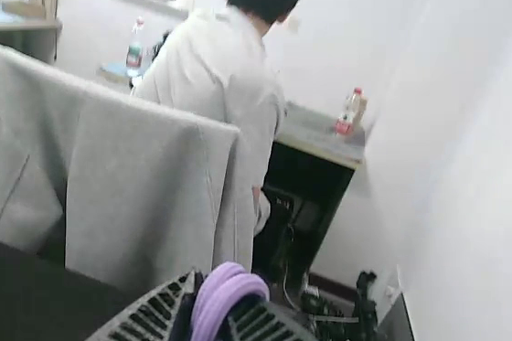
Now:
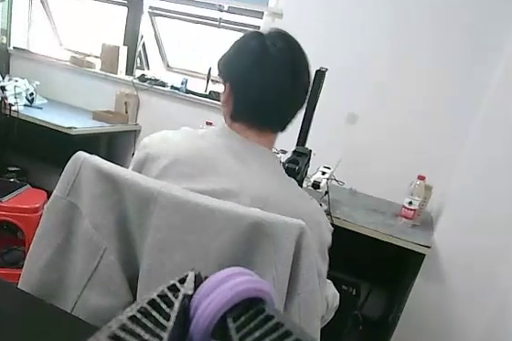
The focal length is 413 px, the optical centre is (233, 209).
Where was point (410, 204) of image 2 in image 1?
[344, 118]
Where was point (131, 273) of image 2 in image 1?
[58, 182]
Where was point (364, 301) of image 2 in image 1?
[296, 214]
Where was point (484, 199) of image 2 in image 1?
[413, 117]
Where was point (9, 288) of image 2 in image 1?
out of view
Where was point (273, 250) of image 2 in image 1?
[211, 159]
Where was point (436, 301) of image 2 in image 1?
[361, 213]
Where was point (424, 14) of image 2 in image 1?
out of view
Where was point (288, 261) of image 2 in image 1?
[225, 172]
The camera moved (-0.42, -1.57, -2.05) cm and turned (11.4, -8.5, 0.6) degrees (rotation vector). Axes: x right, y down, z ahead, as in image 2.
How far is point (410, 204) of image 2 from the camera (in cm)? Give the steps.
In image 1: (344, 118)
Lens distortion: small
With the camera's turn undone = (344, 118) rotated by (-11.4, 8.5, -0.6) degrees = (409, 198)
Disparity in y = 198 − 204 = -6 px, too small to triangulate
Estimated depth ≈ 192.7 cm
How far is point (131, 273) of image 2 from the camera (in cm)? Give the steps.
In image 1: (58, 182)
Lens distortion: small
With the camera's turn undone = (58, 182) rotated by (-11.4, 8.5, -0.6) degrees = (126, 265)
Disparity in y = 265 − 273 = -8 px, too small to triangulate
Estimated depth ≈ 86.4 cm
